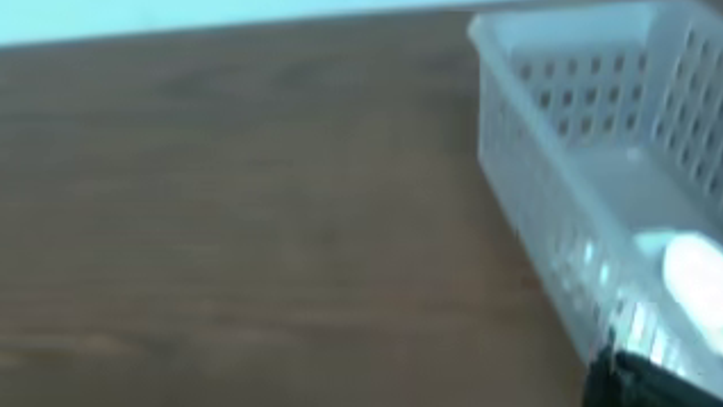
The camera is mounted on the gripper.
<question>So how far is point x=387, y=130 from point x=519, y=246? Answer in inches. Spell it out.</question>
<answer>five inches</answer>
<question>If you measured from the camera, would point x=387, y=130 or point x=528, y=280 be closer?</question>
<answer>point x=528, y=280</answer>
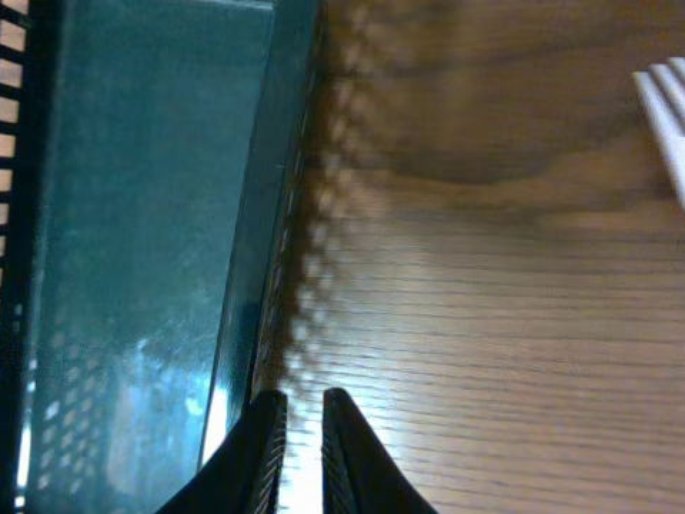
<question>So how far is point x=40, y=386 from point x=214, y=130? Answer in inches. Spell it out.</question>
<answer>five inches</answer>
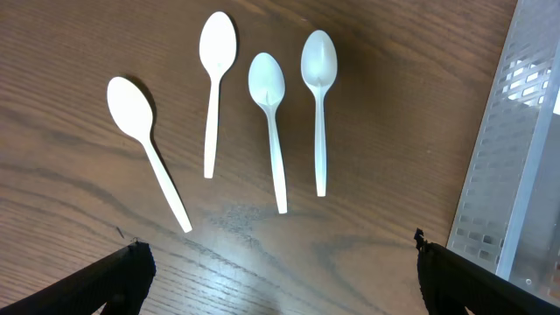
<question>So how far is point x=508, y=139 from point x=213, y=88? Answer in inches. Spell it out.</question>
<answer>eleven inches</answer>
